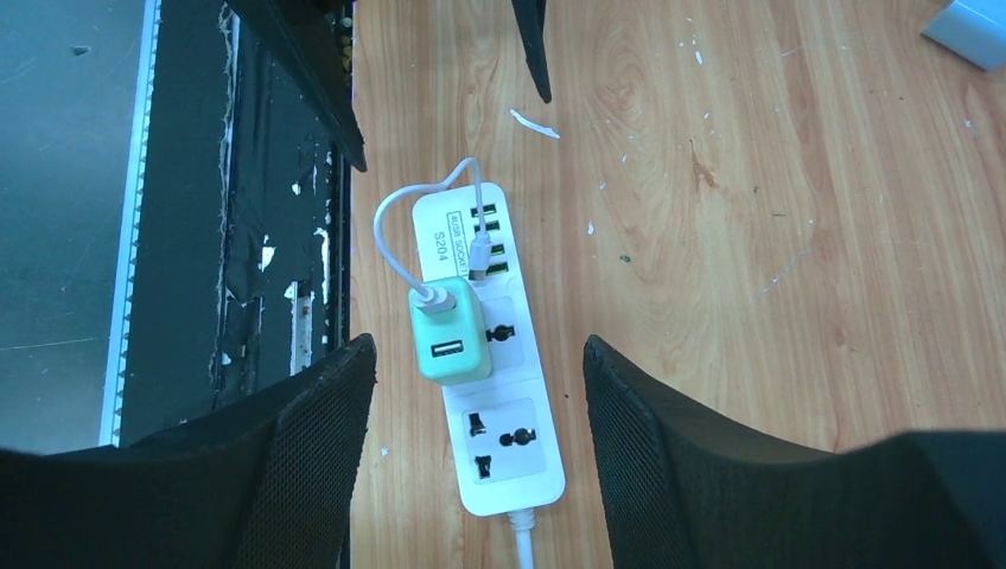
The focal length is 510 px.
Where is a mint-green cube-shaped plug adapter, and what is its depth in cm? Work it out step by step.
Pixel: (449, 332)
Endpoints: (414, 337), (483, 325)
Apparent span = √((483 - 414)² + (337 - 325)²) = 70 px
Real span ≈ 2.8 cm
Depth = focal length × real span / apparent span = 510 × 2.8 / 70 = 20.4 cm
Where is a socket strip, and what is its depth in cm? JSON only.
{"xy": [511, 477], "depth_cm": 23.1}
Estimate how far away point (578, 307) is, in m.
0.276
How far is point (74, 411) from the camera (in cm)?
28.3
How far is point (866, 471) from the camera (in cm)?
3.9
